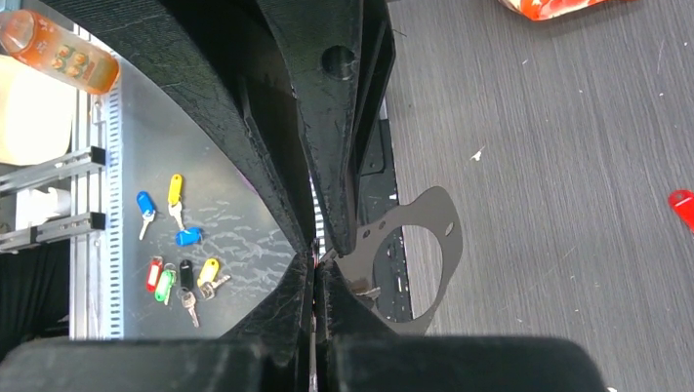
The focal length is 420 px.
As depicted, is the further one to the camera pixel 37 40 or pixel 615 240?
pixel 37 40

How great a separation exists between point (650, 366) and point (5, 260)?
108.9 centimetres

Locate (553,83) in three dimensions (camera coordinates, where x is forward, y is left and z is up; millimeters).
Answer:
(492, -233, 127)

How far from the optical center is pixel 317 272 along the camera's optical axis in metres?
0.120

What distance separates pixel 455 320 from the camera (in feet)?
1.595

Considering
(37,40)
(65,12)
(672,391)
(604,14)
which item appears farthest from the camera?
(37,40)

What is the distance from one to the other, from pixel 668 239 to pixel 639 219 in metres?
0.030

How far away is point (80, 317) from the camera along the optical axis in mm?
687

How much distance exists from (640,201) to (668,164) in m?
0.045

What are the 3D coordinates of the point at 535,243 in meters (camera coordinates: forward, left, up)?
(0.471, -0.206, -0.052)

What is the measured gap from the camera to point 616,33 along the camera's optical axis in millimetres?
478

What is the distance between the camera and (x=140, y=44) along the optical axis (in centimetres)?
9.0

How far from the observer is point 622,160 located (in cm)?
45.7

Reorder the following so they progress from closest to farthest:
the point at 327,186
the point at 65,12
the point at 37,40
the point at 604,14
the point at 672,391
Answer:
1. the point at 65,12
2. the point at 327,186
3. the point at 672,391
4. the point at 604,14
5. the point at 37,40

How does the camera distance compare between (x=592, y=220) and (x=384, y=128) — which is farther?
(x=384, y=128)

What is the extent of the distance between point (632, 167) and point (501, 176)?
0.417 feet

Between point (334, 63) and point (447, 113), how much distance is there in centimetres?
45.3

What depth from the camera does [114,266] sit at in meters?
0.672

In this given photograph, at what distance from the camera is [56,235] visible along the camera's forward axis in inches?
27.46

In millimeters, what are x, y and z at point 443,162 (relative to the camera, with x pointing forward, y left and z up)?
(520, -116, 40)

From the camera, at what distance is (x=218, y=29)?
101mm

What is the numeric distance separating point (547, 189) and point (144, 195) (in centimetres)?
58.0

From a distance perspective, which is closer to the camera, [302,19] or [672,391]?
[302,19]
